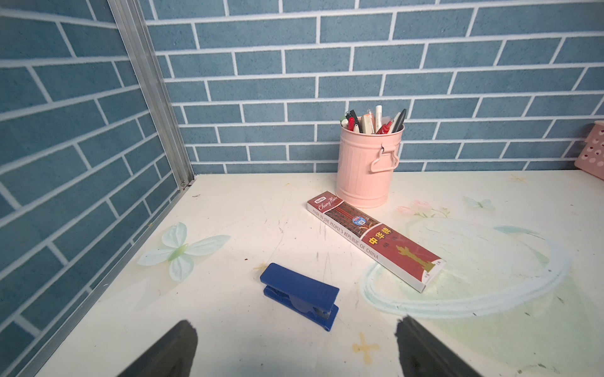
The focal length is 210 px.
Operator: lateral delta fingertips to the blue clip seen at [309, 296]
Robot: 14 mm right
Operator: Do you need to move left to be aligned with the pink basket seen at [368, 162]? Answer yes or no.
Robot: No
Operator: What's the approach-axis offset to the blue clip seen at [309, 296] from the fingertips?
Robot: About 80 mm
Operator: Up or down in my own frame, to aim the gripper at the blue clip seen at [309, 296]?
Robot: Down
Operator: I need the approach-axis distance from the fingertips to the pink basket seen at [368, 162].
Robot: About 240 mm
